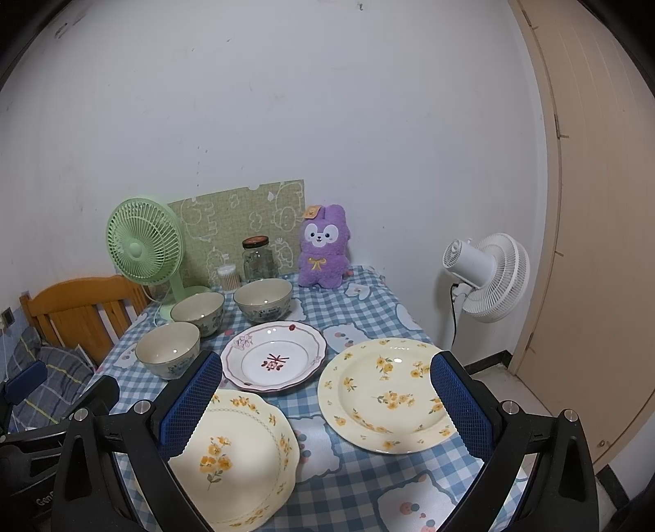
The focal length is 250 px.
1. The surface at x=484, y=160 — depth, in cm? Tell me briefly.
Somewhere near 70.2 cm.
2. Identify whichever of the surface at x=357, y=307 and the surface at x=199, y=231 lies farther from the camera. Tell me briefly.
I'd go with the surface at x=199, y=231.
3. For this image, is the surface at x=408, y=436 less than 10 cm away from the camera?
no
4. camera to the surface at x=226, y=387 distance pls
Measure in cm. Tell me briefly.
It's roughly 35.8 cm from the lens.
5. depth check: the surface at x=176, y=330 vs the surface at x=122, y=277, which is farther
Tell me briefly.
The surface at x=122, y=277 is farther.
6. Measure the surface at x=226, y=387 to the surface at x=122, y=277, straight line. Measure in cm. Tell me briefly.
Around 60.6 cm, point to point.
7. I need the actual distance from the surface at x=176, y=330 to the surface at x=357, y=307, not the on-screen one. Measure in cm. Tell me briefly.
roughly 38.3 cm
